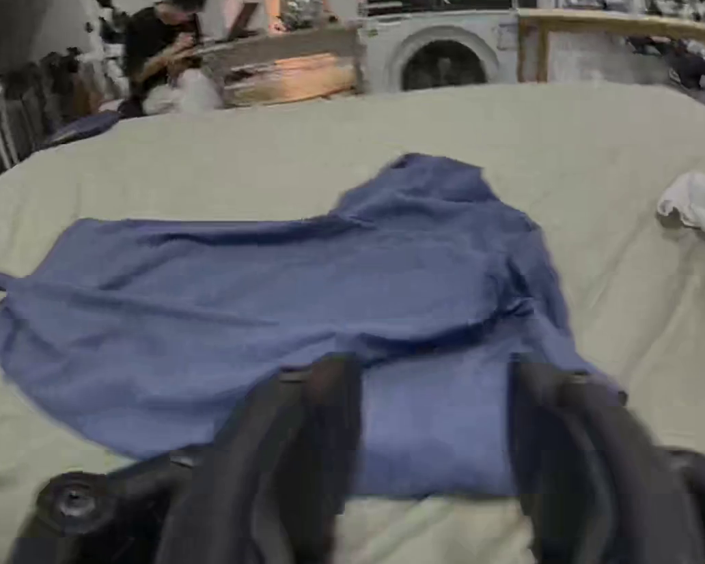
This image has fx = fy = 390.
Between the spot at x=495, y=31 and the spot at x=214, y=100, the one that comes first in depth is the spot at x=495, y=31.
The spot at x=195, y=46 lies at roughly 157 cm from the camera.
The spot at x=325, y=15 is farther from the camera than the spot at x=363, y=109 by 68 cm.
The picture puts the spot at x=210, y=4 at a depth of 496 cm.
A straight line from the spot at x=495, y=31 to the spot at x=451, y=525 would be 150 cm long.
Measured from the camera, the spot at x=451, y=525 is 19 cm away.
